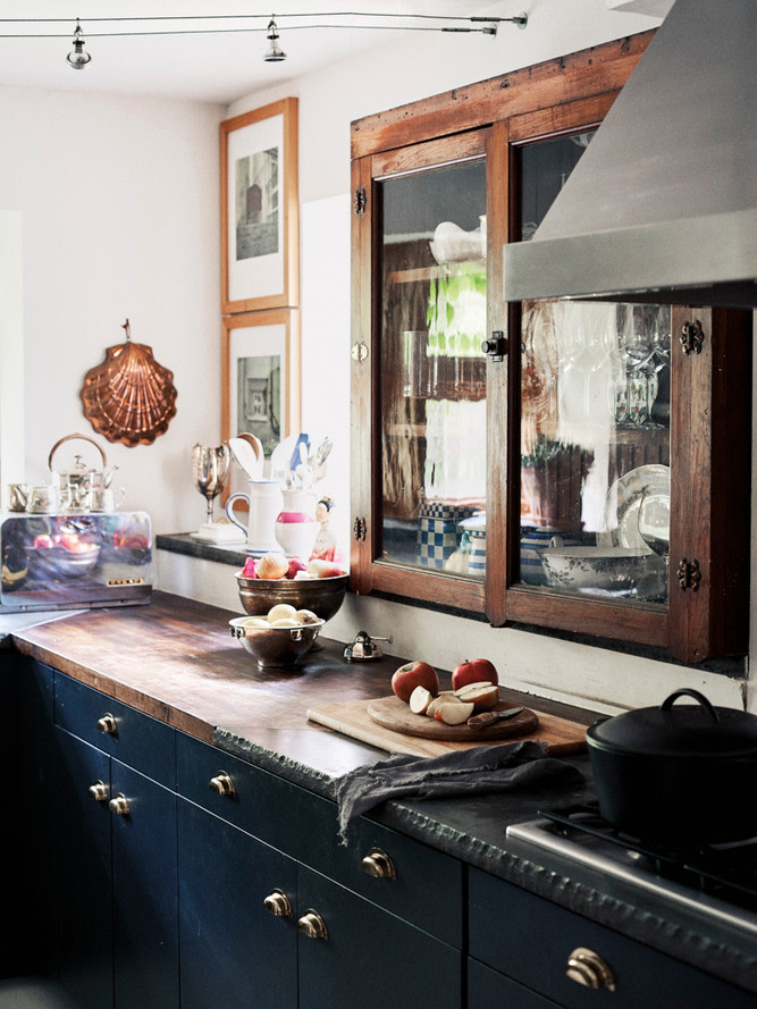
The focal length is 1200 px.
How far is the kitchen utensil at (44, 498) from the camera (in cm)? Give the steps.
Edges: (27, 500), (59, 500)
Physical size ≈ 10.0 cm
Apparent size = 59 − 27 = 32 px
Distance from the camera = focal length × physical size ÷ apparent size = 1200 × 10.0 ÷ 32 = 375.0 cm
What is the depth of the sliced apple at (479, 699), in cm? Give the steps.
Edges: (454, 695), (499, 695)
Physical size ≈ 8.2 cm
Apparent size = 499 − 454 = 45 px
Distance from the camera = focal length × physical size ÷ apparent size = 1200 × 8.2 ÷ 45 = 218.7 cm
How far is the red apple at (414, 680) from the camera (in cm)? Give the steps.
Edges: (391, 682), (439, 682)
Physical size ≈ 9.3 cm
Apparent size = 439 − 391 = 48 px
Distance from the camera = focal length × physical size ÷ apparent size = 1200 × 9.3 ÷ 48 = 232.5 cm
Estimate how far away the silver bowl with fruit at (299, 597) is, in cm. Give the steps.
Edges: (238, 597), (344, 597)
Physical size ≈ 26.8 cm
Apparent size = 344 − 238 = 106 px
Distance from the camera = focal length × physical size ÷ apparent size = 1200 × 26.8 ÷ 106 = 303.4 cm
